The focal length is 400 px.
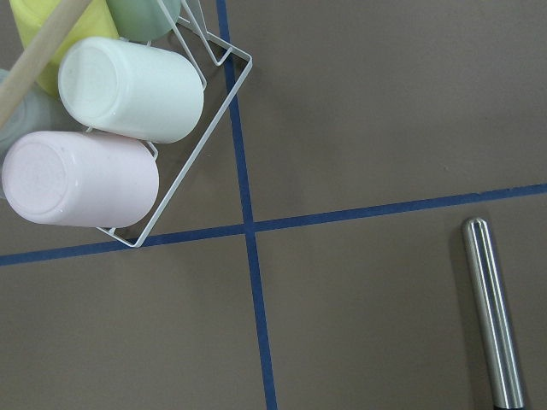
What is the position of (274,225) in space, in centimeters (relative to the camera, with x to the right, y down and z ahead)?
(0.1, 1.9, 39.8)

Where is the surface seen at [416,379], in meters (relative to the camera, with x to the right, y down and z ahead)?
(0.135, 0.164, 0.376)

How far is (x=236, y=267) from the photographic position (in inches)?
15.42

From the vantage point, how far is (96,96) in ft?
0.834

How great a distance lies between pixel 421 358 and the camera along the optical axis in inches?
14.93

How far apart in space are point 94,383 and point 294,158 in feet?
0.957

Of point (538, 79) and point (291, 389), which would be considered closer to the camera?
point (291, 389)

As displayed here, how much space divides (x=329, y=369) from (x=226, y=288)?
124mm

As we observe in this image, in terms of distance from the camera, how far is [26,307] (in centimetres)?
38.7

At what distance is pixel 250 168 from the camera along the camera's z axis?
0.406 m

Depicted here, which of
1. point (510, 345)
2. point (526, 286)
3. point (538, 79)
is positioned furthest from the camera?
point (538, 79)

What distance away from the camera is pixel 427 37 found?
0.425 meters

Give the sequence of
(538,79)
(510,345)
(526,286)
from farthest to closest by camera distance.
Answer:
(538,79) → (526,286) → (510,345)

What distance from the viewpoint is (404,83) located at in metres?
0.418

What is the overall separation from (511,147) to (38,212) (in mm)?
426

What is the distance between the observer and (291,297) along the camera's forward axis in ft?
1.271

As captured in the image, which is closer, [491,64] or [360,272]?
[360,272]

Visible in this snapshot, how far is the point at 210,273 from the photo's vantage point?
39.1 centimetres

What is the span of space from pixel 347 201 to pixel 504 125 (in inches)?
7.21

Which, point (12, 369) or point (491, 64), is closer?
point (12, 369)

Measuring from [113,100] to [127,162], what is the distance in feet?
0.151

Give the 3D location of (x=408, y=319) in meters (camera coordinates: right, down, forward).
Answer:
(0.130, 0.109, 0.384)

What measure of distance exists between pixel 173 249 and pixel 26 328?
161mm
